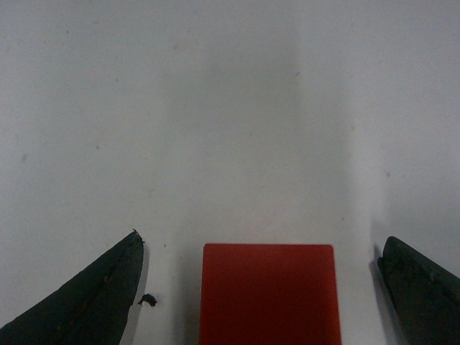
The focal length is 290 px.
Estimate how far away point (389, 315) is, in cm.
9.9
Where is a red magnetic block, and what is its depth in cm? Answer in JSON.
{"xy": [269, 294], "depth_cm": 7.4}
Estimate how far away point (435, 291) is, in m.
0.07
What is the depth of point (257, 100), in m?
0.13
